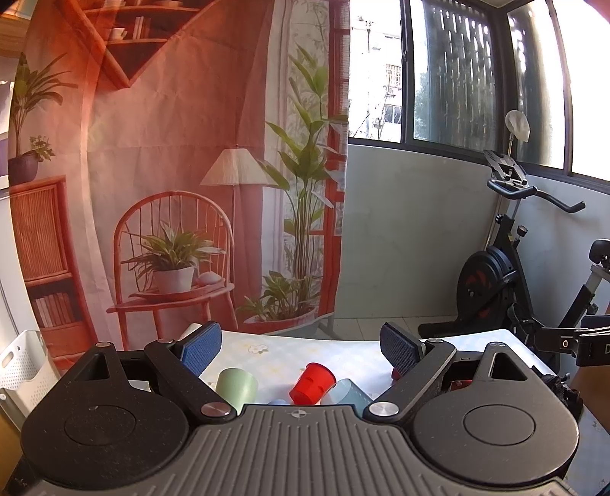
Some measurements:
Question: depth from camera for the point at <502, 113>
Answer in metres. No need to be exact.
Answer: 1.35 metres.

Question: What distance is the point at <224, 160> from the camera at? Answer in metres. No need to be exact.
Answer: 0.85 metres.

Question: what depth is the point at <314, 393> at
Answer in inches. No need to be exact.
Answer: 17 inches.

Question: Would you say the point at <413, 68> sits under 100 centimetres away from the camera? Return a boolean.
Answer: False

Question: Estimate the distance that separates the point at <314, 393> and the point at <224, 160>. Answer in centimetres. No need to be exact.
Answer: 72 centimetres.

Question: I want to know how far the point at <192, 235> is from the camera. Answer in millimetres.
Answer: 871 millimetres.

